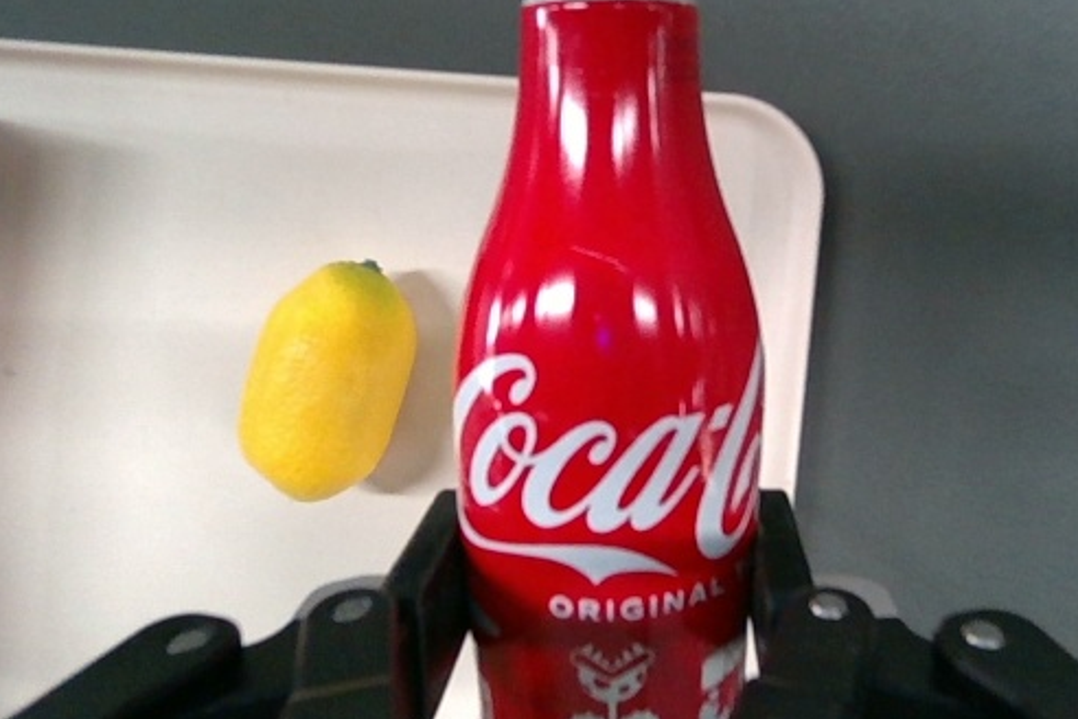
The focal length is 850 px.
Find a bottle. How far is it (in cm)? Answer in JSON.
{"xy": [608, 395], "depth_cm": 10.9}
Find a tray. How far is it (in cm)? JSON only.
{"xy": [165, 191], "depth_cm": 33.1}
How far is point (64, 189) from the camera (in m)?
0.335
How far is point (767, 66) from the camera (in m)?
0.313
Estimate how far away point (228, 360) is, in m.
0.327
